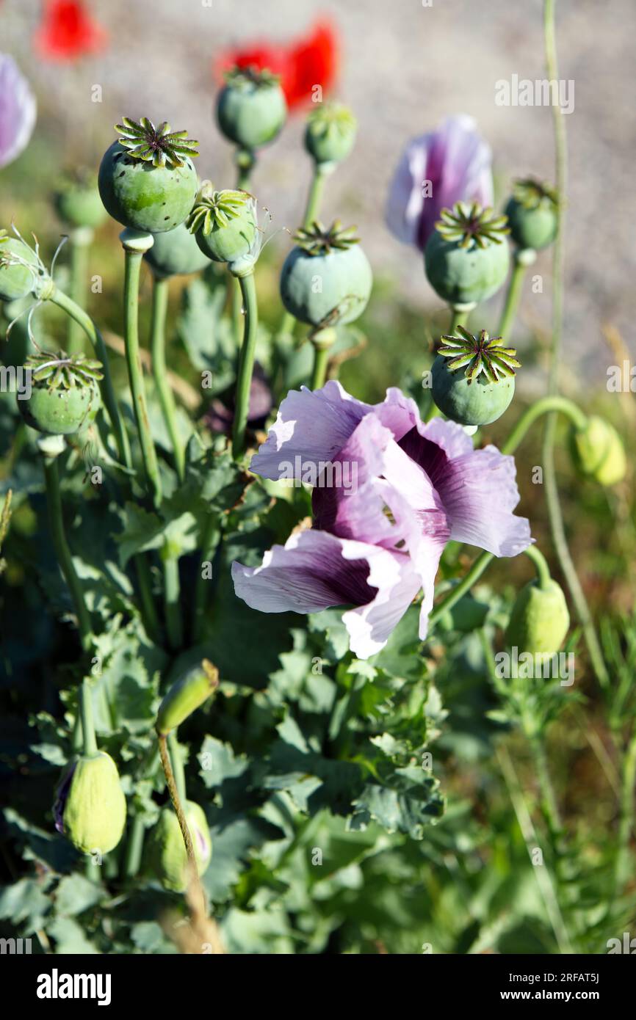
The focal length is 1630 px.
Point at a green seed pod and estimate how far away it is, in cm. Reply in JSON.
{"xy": [148, 177], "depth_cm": 55.8}
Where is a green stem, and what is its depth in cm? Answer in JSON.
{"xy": [138, 373], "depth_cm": 61.9}
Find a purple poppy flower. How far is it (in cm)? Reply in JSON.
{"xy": [377, 510], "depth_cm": 54.7}
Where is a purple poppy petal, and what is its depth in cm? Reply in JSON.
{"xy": [332, 583], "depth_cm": 57.2}
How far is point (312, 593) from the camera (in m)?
0.576
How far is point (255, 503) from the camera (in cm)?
65.6
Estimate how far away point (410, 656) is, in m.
0.660
